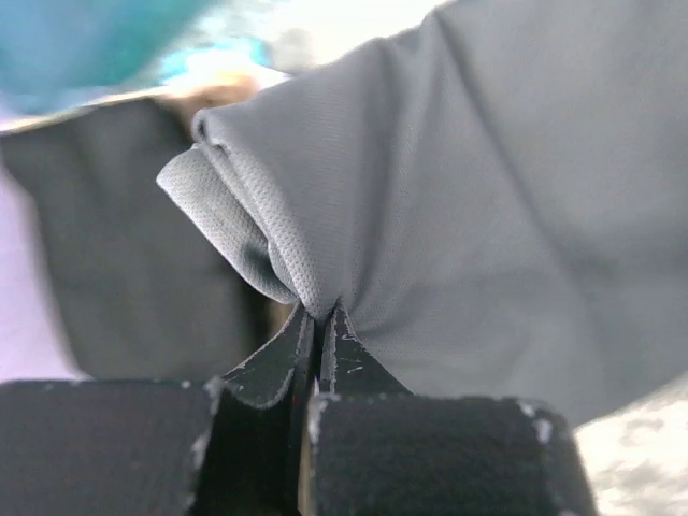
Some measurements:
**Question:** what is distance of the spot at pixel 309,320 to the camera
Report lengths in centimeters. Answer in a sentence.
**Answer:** The distance between the camera and the spot at pixel 309,320 comes out to 12 centimeters.

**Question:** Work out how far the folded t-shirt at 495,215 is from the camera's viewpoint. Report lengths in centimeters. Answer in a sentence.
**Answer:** From where the picture was taken, the folded t-shirt at 495,215 is about 20 centimeters away.

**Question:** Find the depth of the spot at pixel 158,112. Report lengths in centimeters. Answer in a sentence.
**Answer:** The scene depth at the spot at pixel 158,112 is 22 centimeters.

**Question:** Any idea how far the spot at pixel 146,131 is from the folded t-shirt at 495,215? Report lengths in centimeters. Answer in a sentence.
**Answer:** As the crow flies, the spot at pixel 146,131 to the folded t-shirt at 495,215 is 19 centimeters.

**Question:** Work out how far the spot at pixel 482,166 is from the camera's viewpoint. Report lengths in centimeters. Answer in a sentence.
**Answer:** From the viewpoint of this photo, the spot at pixel 482,166 is 20 centimeters away.

